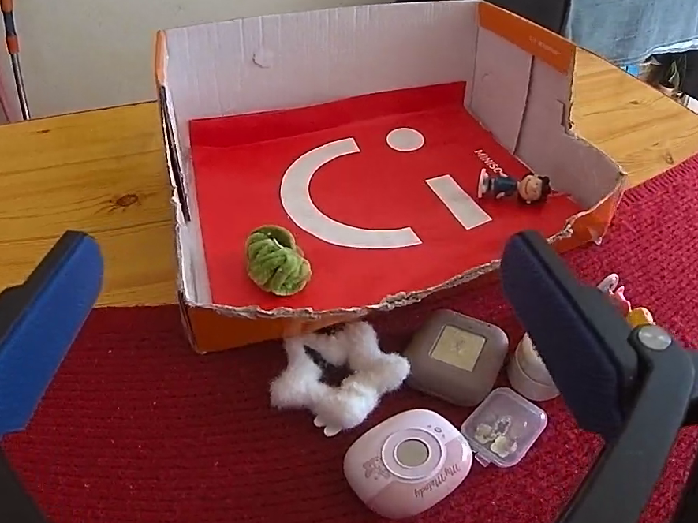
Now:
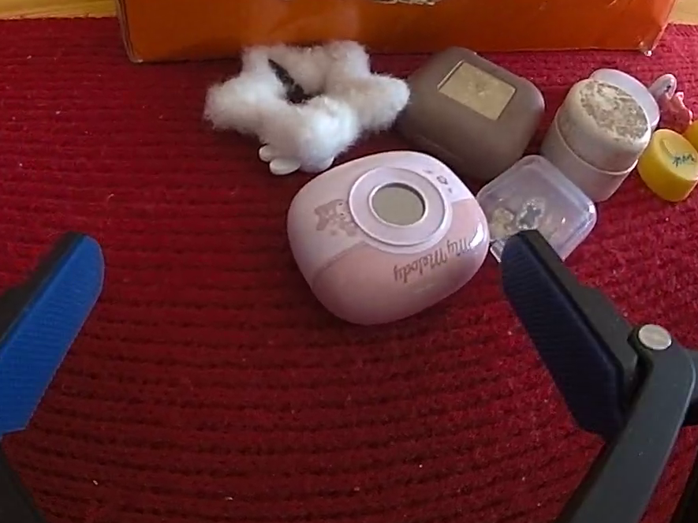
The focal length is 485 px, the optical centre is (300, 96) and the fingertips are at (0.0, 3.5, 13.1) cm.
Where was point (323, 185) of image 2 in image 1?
[364, 446]
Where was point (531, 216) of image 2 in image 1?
[502, 426]
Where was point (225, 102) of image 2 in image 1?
[284, 394]
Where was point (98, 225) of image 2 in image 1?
[215, 483]
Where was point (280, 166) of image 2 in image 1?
[330, 431]
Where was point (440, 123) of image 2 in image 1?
[433, 378]
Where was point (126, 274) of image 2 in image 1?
[244, 513]
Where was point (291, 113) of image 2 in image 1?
[333, 400]
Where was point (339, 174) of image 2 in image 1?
[373, 437]
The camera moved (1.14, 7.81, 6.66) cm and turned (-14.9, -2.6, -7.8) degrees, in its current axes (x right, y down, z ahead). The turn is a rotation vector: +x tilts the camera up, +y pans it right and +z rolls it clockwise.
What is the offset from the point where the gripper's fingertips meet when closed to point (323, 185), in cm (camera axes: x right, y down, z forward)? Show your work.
Same point in image 1: (364, 446)
Lens distortion: too large to triangulate
Depth by eye ≈ 12.3 cm
Right of the camera = (x − centre x) × depth / focal length = (323 − 300) × 12.3 / 485 = 0.6 cm
Down from the camera = (y − centre y) × depth / focal length = (185 − 96) × 12.3 / 485 = 2.3 cm
From the fingertips = (right, down, depth) − fingertips = (0.6, 2.3, 12.3) − (0.0, 3.5, 13.1) = (0.6, -1.2, -0.8) cm
Would the fingertips close on that exact spot? maybe
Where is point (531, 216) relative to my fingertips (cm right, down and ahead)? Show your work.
Same point in image 1: (502, 426)
Lens distortion: too large to triangulate
Depth by eye ≈ 13.0 cm
Right of the camera ≈ 6.9 cm
Down from the camera ≈ 3.6 cm
From the fingertips = (right, down, depth) − fingertips = (6.9, 3.6, 13.0) − (0.0, 3.5, 13.1) = (6.9, 0.1, -0.1) cm
Would the fingertips close on that exact spot? no
